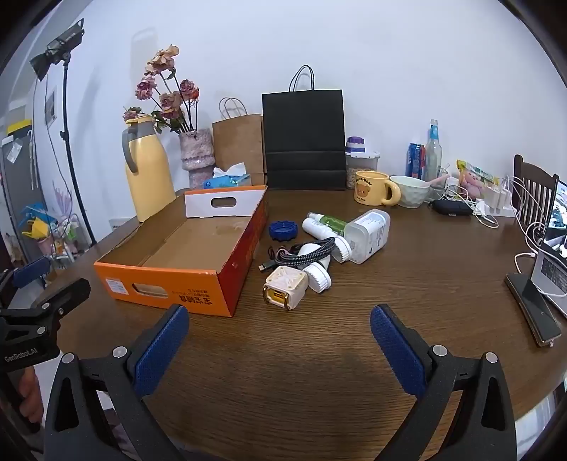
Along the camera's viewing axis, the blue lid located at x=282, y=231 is 15.8 inches out.
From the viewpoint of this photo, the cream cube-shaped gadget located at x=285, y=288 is 9.6 inches away.
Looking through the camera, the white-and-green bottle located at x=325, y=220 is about 16.0 inches away.
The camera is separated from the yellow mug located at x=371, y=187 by 20.2 inches.
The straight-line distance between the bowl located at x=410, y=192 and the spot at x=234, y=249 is 18.4 inches.
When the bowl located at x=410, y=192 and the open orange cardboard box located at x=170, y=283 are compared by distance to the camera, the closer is the open orange cardboard box.
